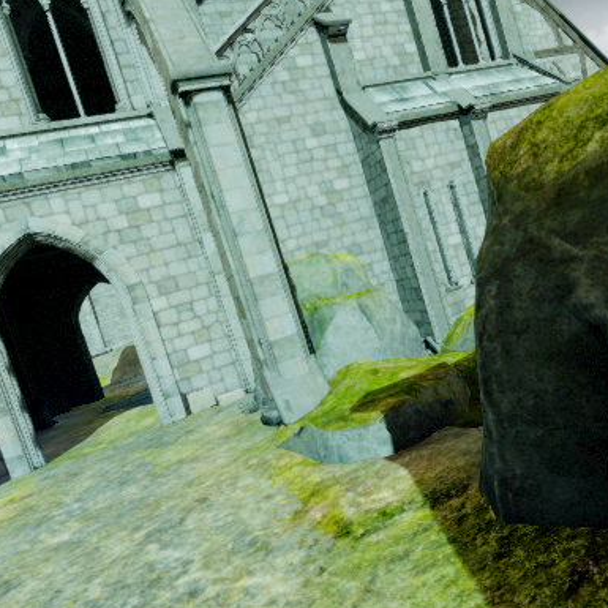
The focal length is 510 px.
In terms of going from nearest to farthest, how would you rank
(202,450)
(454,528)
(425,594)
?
(425,594)
(454,528)
(202,450)

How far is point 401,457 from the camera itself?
5.41 metres

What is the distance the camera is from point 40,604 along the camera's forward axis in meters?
5.04

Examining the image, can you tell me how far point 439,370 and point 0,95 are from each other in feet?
37.5

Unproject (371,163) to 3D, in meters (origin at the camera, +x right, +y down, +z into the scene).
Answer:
(1.99, -4.01, 14.16)

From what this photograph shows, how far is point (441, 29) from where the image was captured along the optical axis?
18.8 m

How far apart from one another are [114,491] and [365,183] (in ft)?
34.7

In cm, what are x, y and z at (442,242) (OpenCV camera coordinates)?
(414, -183, 1443)

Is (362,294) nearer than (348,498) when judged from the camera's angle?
No

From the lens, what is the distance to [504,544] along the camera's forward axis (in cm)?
334

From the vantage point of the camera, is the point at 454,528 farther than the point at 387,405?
No

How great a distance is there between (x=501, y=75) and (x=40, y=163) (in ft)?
43.8

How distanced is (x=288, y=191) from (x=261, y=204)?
5.98m

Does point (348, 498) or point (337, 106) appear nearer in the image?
point (348, 498)

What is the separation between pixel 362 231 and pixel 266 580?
1187 cm

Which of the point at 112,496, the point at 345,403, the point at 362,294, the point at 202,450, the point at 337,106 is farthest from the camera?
the point at 337,106

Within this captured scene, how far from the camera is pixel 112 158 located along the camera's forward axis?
11763 mm

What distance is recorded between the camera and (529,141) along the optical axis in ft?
12.6

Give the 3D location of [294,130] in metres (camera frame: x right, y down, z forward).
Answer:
(-0.19, -4.96, 14.49)

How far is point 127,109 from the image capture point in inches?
500

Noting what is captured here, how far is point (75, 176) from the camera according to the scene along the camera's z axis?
11617 millimetres

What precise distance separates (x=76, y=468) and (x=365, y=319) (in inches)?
244

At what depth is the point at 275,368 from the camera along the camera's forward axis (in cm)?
848
